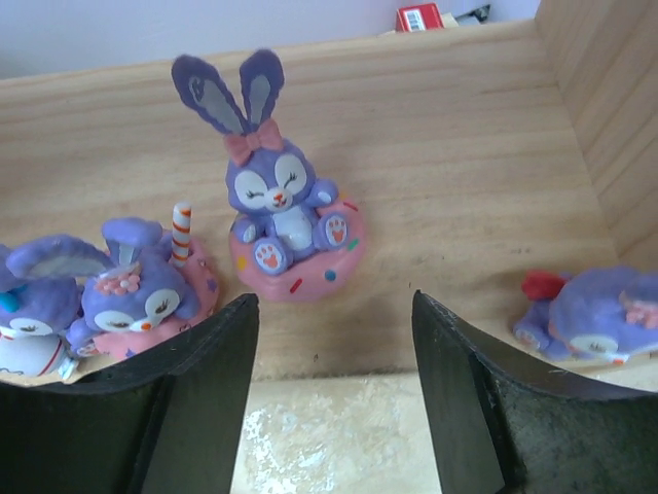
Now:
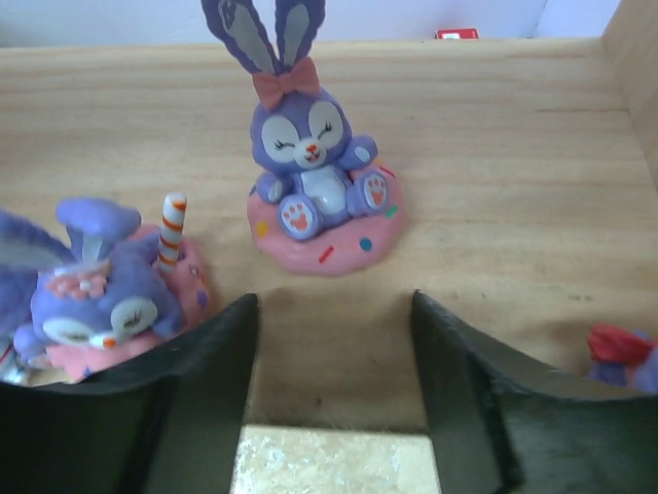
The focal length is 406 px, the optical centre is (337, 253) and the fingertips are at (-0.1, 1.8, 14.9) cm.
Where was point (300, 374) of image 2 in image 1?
[298, 337]
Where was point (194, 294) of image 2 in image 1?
[205, 282]
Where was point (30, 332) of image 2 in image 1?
[83, 325]
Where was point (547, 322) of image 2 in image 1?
[495, 274]
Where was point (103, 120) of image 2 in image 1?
[101, 140]
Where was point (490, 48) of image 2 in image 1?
[438, 39]
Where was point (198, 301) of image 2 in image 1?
[209, 287]
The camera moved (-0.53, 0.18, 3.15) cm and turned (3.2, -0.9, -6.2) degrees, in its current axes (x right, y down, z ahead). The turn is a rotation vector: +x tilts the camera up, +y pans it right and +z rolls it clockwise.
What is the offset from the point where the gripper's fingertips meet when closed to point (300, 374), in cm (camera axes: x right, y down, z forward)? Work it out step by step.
In image 1: (298, 337)
Lens distortion: small
Without the rotation = (298, 337) rotated by (-3.2, 0.9, 6.2) degrees = (294, 356)
Disparity in y = 356 − 374 = -18 px
Pixels from centre = 356 − 253 = 103 px
Depth = (focal length × move down − pixels from centre × move ahead) ÷ disparity = (406 × 0.18 − 103 × 3.15) ÷ (-18) = (73.08 − 324.45) ÷ (-18) = -251.37 ÷ (-18) = 14.0 cm
Right of the camera = (x − centre x) × depth ÷ focal length = (300 − 337) × 14.0 ÷ 406 = -1.3 cm
Down from the camera = (y − centre y) × depth ÷ focal length = (374 − 253) × 14.0 ÷ 406 = 4.2 cm
Offset = (right, down, depth) − fingertips = (-1.3, 4.2, 14.0) − (-0.1, 1.8, 14.9) = (-1.2, 2.4, -0.9) cm
Between the fingers? yes
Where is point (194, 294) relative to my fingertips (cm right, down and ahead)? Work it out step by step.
In image 1: (205, 282)
Lens distortion: small
Without the rotation = (205, 282) rotated by (-3.2, 0.9, 6.2) degrees = (208, 291)
Disparity in x = 208 − 194 = 14 px
Pixels from centre = 208 − 337 = -129 px
Depth = (focal length × move right − pixels from centre × move ahead) ÷ disparity = (406 × (-0.53) − (-129) × 3.15) ÷ 14 = (-215.18 − (-406.35)) ÷ 14 = 191.17 ÷ 14 = 13.7 cm
Right of the camera = (x − centre x) × depth ÷ focal length = (194 − 337) × 13.7 ÷ 406 = -4.8 cm
Down from the camera = (y − centre y) × depth ÷ focal length = (294 − 253) × 13.7 ÷ 406 = 1.4 cm
Offset = (right, down, depth) − fingertips = (-4.8, 1.4, 13.7) − (-0.1, 1.8, 14.9) = (-4.7, -0.4, -1.2) cm
Between the fingers? maybe
